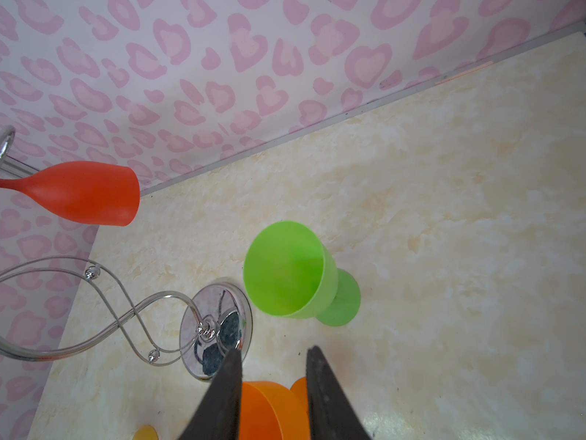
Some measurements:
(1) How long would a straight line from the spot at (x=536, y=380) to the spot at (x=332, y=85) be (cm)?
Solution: They're about 45.2 centimetres apart.
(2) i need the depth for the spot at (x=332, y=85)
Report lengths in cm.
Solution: It's 45.7 centimetres away.
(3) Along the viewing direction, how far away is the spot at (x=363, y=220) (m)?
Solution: Close to 0.386 metres.
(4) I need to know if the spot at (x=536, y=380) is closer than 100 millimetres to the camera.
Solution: Nope
